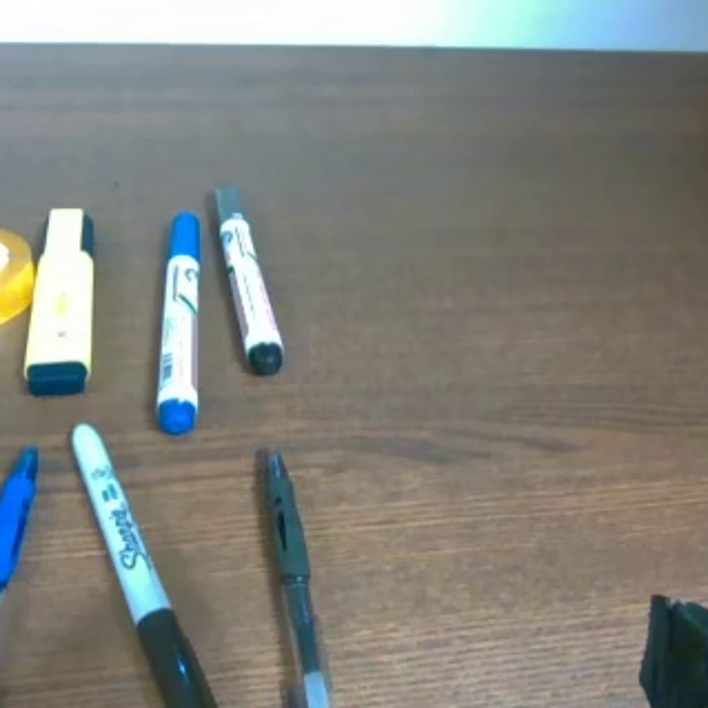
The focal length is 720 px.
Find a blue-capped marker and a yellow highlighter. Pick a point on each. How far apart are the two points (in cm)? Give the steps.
Blue-capped marker: at (180, 296), depth ≈ 32.6 cm
Yellow highlighter: at (61, 311), depth ≈ 31.0 cm
Offset across the image ≈ 5.0 cm
Depth offset = 32.6 - 31.0 = 1.6 cm
Distance = √(offset across the image² + depth offset²) = √(5.0² + 1.6²) = 5.2 cm
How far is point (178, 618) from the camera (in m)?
0.236
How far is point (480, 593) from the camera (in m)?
0.251
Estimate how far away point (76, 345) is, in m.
0.298
